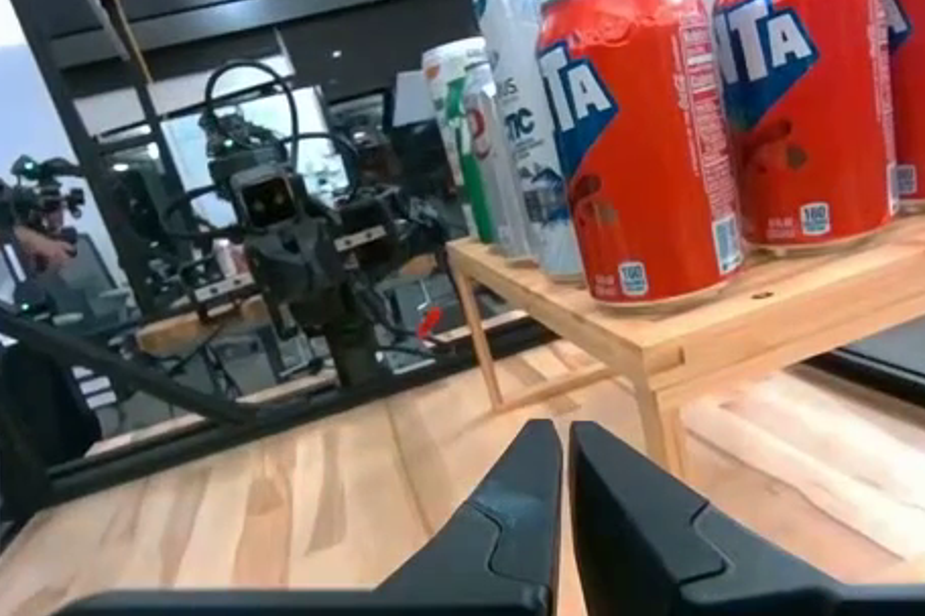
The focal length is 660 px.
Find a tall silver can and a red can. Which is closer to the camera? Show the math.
Tall silver can: pixel (513, 15), depth ≈ 30.3 cm
Red can: pixel (627, 45), depth ≈ 23.6 cm
Depths: 23.6 < 30.3
Closer: red can
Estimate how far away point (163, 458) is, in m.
0.64
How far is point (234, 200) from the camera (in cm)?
52.3
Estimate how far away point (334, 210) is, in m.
0.57
